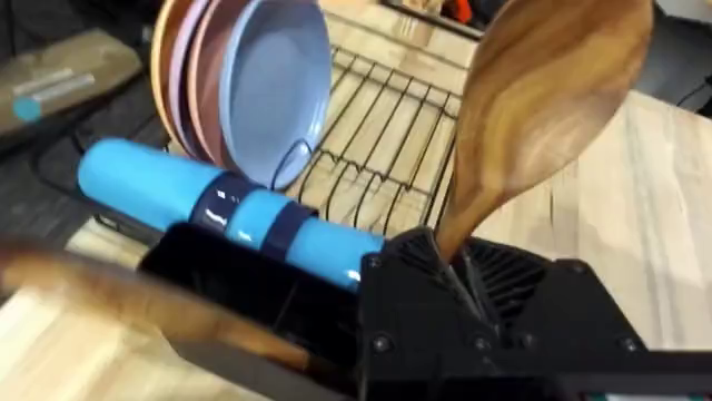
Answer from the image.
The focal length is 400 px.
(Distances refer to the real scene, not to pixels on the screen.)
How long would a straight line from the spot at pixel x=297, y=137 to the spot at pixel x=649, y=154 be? Roughly 50.5 cm.
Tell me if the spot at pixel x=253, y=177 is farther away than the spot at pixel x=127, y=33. No.
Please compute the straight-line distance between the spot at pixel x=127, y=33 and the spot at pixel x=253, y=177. It comes to 183.1 cm.
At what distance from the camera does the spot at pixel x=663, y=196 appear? 52.7 cm, roughly.
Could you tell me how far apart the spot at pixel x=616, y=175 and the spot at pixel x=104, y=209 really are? I'd say 58.4 cm.
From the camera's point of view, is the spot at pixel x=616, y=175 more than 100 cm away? No.
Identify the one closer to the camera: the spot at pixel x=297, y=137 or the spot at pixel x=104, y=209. the spot at pixel x=104, y=209
